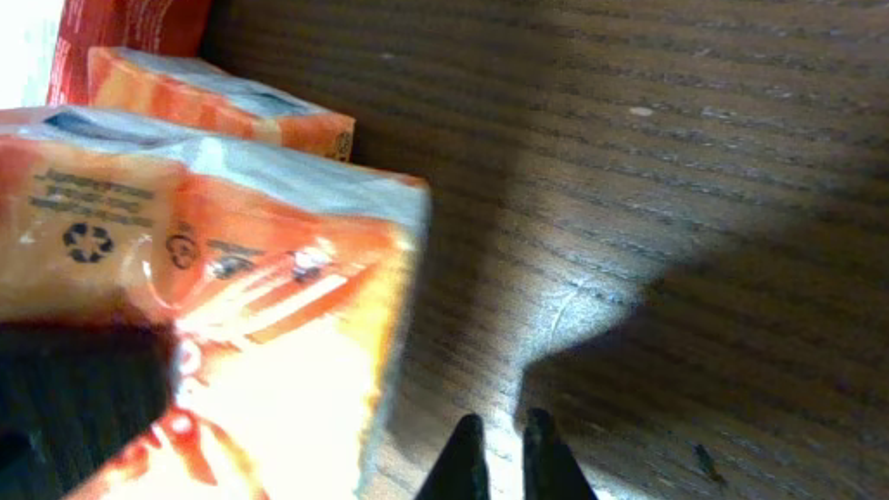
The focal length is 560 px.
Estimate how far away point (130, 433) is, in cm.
7.4
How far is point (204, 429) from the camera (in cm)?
7.6
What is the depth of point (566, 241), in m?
0.09
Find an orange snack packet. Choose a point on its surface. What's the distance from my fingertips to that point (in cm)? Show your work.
Where the fingertips would meet: at (491, 461), depth ≈ 9.5 cm
Orange snack packet: at (177, 90), depth ≈ 10.1 cm
Forward = object depth − fingertip depth = 10.1 − 9.5 = 0.6 cm
Right of the fingertips ≈ -5.7 cm
Down from the fingertips ≈ -6.5 cm
Distance = √(forward² + right² + down²) = √(0.6² + (-5.7)² + (-6.5)²) = 8.7 cm
